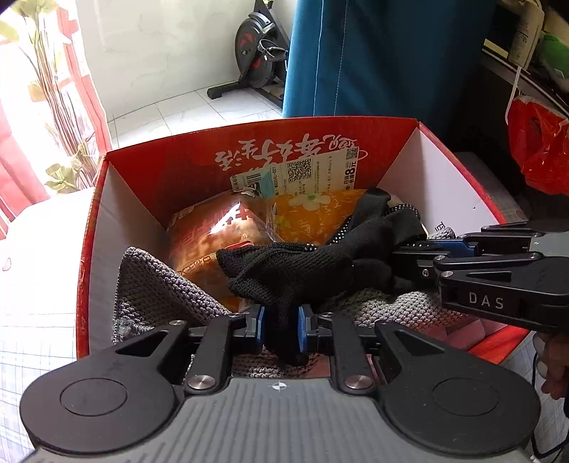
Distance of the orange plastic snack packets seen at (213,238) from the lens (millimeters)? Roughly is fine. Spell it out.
One hundred seventy-five millimetres.

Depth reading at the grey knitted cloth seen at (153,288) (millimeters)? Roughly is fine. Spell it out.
One hundred forty-one millimetres.

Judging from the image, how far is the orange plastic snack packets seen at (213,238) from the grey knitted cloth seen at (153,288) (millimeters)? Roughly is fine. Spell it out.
Fifty-three millimetres.

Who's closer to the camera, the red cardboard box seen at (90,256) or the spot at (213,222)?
The red cardboard box seen at (90,256).

